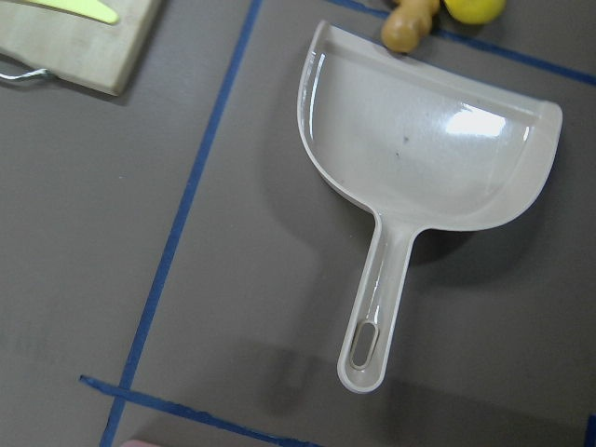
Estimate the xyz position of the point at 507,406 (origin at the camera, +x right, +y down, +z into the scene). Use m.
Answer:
(0.180, 0.155, 0.372)

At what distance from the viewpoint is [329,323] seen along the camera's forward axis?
0.38m

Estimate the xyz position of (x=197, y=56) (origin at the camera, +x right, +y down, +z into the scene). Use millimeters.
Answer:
(-93, -157, 401)

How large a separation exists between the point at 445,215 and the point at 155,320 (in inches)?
10.61

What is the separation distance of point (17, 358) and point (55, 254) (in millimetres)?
91

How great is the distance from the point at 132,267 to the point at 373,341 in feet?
0.70

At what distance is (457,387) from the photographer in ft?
1.22

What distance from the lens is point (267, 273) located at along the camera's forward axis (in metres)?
0.38

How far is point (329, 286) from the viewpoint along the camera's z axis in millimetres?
379

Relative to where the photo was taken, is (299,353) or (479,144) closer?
(299,353)

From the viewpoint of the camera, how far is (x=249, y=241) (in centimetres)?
38.1

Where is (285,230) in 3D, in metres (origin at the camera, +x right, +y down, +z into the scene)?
(-0.012, 0.004, 0.383)

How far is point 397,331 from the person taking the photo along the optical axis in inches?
14.81

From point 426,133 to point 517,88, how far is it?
101 millimetres

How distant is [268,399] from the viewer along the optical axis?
1.197 ft

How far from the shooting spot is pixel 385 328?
0.30 metres

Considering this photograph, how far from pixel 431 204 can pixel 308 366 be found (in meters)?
0.18

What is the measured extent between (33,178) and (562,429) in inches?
20.04

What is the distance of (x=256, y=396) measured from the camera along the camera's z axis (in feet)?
1.20
